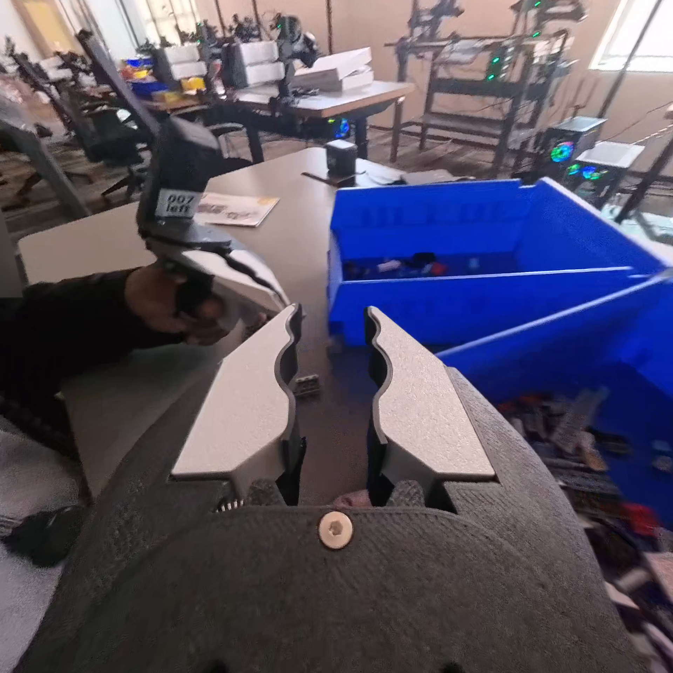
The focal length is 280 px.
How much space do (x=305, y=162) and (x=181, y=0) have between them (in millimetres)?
6420

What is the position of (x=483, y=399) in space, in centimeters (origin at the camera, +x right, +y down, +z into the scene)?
(4.4, 1.9, 8.4)

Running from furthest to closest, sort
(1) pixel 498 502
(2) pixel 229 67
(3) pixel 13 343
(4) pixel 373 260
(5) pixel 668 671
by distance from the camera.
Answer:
(2) pixel 229 67 → (4) pixel 373 260 → (3) pixel 13 343 → (5) pixel 668 671 → (1) pixel 498 502

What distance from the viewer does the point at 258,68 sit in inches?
44.84

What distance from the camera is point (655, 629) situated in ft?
0.535

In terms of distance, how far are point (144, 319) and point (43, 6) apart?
24.464ft

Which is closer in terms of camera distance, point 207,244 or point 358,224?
point 207,244

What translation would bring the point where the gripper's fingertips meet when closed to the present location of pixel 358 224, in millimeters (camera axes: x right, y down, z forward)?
(34, -150, 260)

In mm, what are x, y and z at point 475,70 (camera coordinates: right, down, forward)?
(1352, -2589, 2754)

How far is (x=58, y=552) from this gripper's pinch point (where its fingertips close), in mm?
242

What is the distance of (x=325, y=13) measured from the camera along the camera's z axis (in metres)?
3.562

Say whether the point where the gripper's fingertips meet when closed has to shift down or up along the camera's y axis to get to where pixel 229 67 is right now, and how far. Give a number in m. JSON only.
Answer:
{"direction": "up", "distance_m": 1.015}

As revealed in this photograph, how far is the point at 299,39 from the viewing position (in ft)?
3.947

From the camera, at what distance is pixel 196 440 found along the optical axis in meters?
0.069

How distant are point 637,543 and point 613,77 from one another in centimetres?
394.4

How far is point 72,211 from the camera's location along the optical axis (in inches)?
62.83

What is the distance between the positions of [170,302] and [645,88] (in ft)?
13.103

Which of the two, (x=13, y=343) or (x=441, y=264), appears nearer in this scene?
(x=13, y=343)

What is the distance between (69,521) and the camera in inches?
7.89

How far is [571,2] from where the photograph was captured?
1.935m

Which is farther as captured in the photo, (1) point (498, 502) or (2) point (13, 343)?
(2) point (13, 343)

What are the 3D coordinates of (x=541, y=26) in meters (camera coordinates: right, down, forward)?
(1.497, -2.267, 2.066)

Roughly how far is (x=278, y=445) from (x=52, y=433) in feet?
1.063

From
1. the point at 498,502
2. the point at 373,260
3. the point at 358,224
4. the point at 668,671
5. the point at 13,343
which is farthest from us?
the point at 373,260

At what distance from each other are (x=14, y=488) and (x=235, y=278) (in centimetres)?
20.9

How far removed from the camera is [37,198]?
2827mm

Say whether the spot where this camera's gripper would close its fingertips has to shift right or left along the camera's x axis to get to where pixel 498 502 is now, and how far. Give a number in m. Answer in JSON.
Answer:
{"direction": "right", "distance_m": 0.035}
